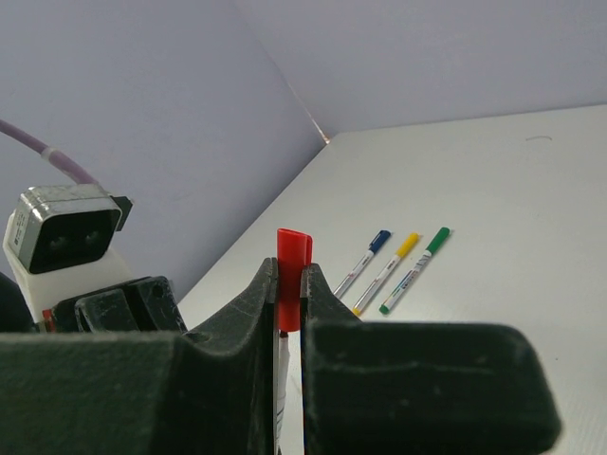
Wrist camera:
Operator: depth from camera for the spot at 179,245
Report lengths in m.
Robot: Somewhere near 0.795 m.
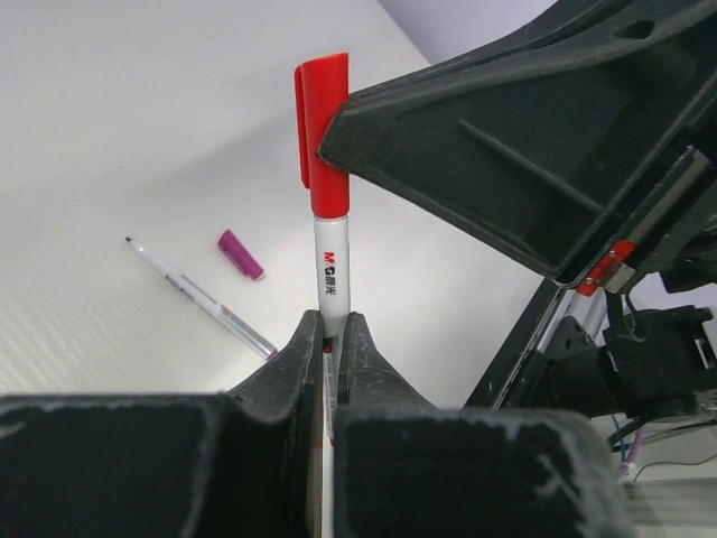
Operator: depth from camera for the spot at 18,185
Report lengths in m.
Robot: Somewhere near 0.276 m.
